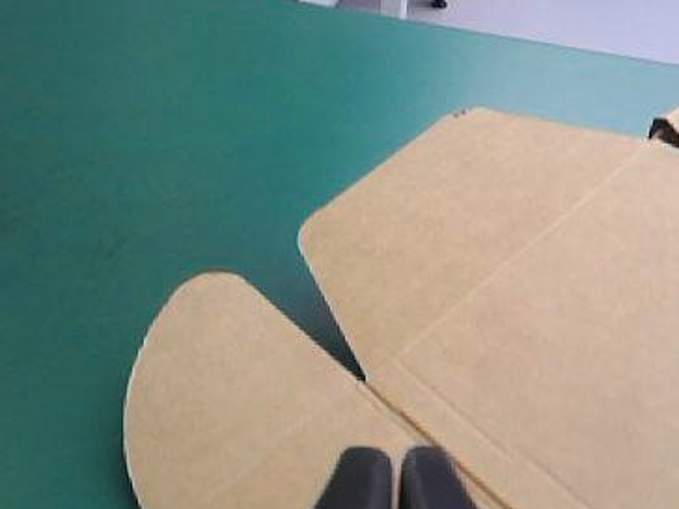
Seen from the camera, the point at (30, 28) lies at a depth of seventy-two centimetres.
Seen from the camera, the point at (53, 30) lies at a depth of seventy-two centimetres.
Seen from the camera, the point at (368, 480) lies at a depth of eleven centimetres.
